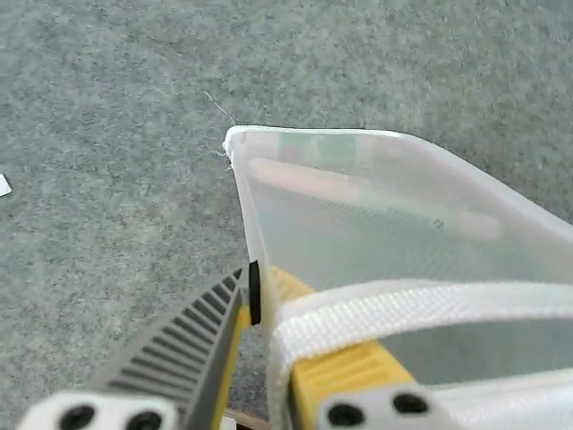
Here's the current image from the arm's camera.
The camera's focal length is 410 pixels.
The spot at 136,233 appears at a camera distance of 26.5 cm.
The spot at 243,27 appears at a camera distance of 27.3 cm.
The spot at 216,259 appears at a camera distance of 27.2 cm.
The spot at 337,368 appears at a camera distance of 8.5 cm.
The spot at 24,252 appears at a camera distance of 25.7 cm.
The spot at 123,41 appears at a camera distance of 26.3 cm.
